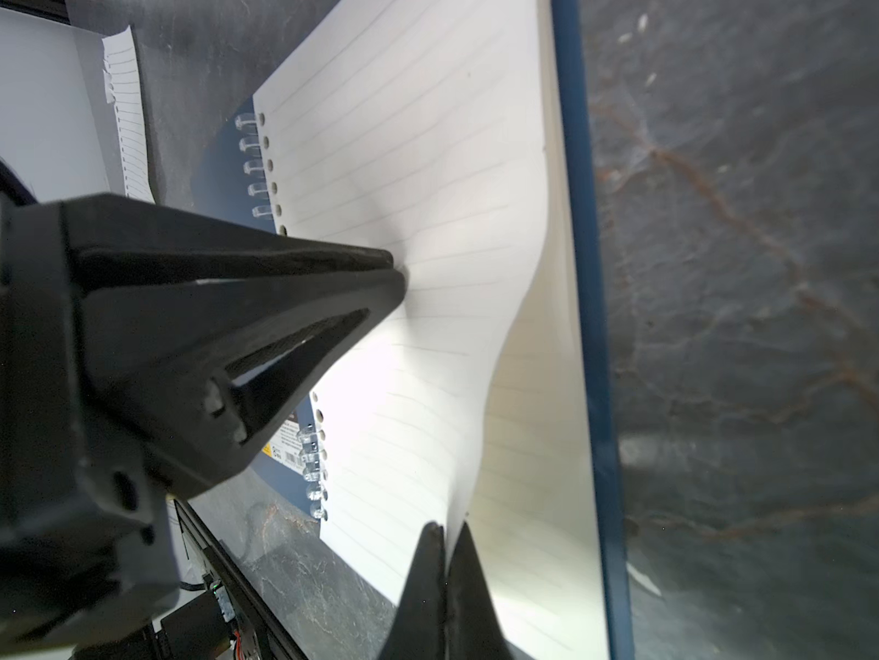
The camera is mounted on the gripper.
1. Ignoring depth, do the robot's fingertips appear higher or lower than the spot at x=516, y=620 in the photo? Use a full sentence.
In the photo, the robot's fingertips appear higher than the spot at x=516, y=620.
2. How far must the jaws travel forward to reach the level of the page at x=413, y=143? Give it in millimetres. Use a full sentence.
In the gripper's forward direction, the gap from the tips to the page at x=413, y=143 measures 59 millimetres.
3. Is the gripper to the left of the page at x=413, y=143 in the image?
no
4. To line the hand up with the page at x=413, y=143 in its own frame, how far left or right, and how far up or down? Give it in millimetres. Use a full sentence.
The alignment correction needed for the page at x=413, y=143 in the gripper frame is 10 millimetres to the left and 84 millimetres up.
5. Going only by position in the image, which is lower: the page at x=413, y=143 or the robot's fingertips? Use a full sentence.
In the image, the robot's fingertips appear lower than the page at x=413, y=143.
